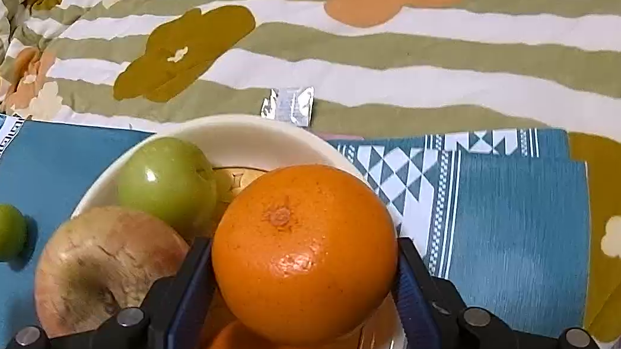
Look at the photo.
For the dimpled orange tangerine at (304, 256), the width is 5.4 cm.
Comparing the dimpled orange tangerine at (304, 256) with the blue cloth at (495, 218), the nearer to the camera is the dimpled orange tangerine.
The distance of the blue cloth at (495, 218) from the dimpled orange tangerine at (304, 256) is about 11.5 cm.
